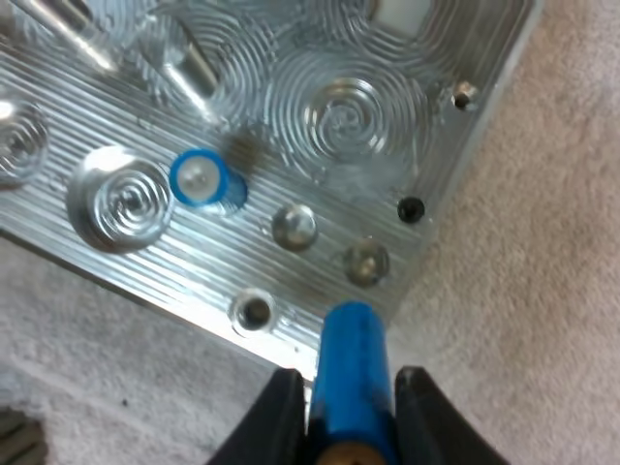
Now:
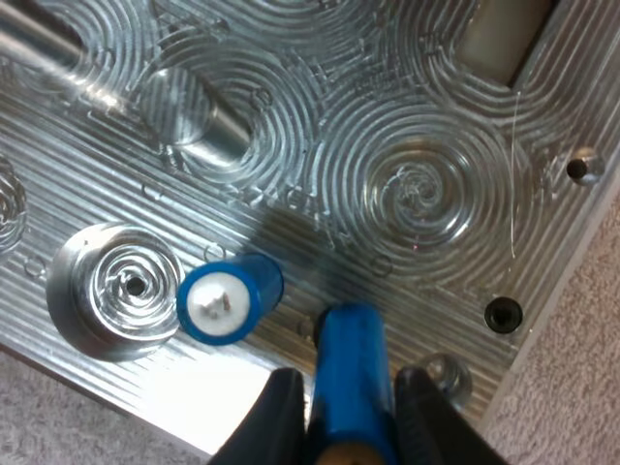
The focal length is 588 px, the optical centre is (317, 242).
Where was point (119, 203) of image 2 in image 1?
[120, 132]
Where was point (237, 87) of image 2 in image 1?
[206, 41]
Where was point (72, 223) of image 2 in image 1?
[83, 148]
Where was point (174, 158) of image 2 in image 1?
[161, 97]
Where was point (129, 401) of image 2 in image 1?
[130, 284]
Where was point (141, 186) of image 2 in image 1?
[137, 118]
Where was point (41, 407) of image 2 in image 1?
[53, 322]
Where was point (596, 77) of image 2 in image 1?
[471, 30]
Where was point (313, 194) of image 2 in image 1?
[266, 122]
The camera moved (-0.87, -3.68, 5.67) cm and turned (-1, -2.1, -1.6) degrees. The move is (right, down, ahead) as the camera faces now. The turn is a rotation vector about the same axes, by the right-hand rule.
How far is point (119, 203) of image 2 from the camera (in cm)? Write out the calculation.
Match in image 1: (120, 132)
Lens distortion: small
With the camera's turn undone = (120, 132) rotated by (1, 2.1, 1.6) degrees = (146, 118)
Shift in y = 118 - 203 = -85 px
Pixels from centre = 118 - 242 = -124 px
Depth = (focal length · move down - pixels from centre · move ahead) / shift = (588 · (-3.68) - (-124) · 5.67) / (-85) = (-2163.84 - (-703.08)) / (-85) = -1460.76 / (-85) = 17.2 cm
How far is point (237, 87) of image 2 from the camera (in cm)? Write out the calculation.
Match in image 1: (206, 41)
Lens distortion: small
With the camera's turn undone = (206, 41) rotated by (1, 2.1, 1.6) degrees = (233, 28)
Shift in y = 28 - 87 = -59 px
Pixels from centre = 28 - 242 = -214 px
Depth = (focal length · move down - pixels from centre · move ahead) / shift = (588 · (-3.68) - (-214) · 5.67) / (-59) = (-2163.84 - (-1213.38)) / (-59) = -950.46 / (-59) = 16.1 cm
